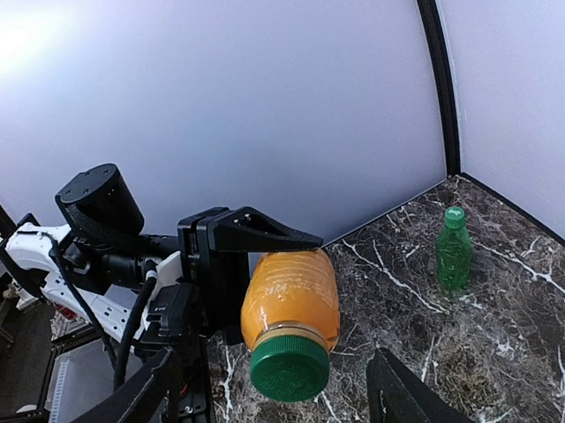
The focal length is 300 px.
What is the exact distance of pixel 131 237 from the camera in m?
0.239

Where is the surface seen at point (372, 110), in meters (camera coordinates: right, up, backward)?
(0.204, 0.212, -0.585)

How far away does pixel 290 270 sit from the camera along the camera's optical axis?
0.184 m

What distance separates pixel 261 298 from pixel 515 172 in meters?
0.629

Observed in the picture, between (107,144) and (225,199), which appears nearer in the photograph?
(107,144)

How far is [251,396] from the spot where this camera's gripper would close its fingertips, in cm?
43.2

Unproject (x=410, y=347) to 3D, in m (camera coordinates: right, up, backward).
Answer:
(0.211, -0.211, -0.406)

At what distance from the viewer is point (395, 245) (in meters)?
0.580

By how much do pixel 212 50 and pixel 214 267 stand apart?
403 millimetres

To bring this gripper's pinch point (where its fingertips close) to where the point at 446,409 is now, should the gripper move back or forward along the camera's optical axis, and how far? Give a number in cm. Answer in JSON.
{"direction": "back", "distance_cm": 4.0}

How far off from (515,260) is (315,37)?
21.61 inches

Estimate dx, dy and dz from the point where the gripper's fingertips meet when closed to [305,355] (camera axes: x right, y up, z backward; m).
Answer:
(0.014, -0.013, -0.034)

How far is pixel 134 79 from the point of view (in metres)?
0.444

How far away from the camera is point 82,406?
19.91 inches

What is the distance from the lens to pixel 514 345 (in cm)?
32.2

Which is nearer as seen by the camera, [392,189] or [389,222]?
[389,222]

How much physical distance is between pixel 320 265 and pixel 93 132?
1.574 feet

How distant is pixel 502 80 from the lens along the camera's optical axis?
1.386ft

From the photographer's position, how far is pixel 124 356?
0.454 ft

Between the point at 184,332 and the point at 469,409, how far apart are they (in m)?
0.400

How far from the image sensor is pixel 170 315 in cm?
14.7

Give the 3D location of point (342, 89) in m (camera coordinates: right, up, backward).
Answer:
(0.134, 0.241, -0.549)

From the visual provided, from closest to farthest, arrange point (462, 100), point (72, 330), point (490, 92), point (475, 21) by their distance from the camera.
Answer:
point (475, 21) → point (490, 92) → point (462, 100) → point (72, 330)

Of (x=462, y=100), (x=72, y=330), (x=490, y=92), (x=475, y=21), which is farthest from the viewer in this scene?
(x=72, y=330)

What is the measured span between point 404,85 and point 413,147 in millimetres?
153

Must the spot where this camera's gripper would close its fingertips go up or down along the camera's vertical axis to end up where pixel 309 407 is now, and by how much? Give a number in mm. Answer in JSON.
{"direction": "down", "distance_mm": 245}

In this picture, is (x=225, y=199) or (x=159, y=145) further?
(x=225, y=199)
